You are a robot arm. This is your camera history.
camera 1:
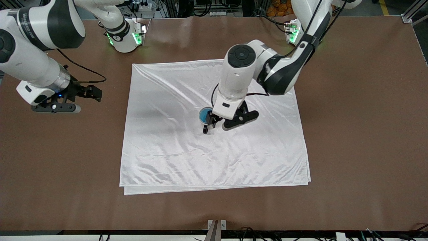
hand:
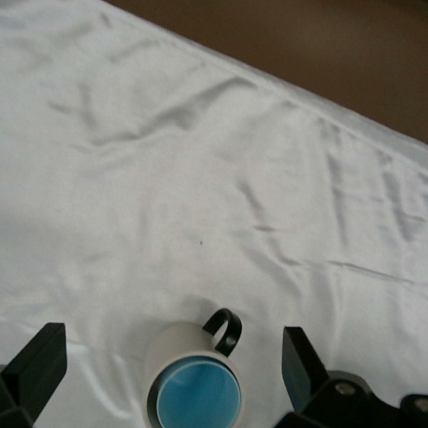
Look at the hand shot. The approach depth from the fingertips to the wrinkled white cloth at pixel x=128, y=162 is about 0.240 m.
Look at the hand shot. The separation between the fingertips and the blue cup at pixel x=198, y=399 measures 0.206 m.
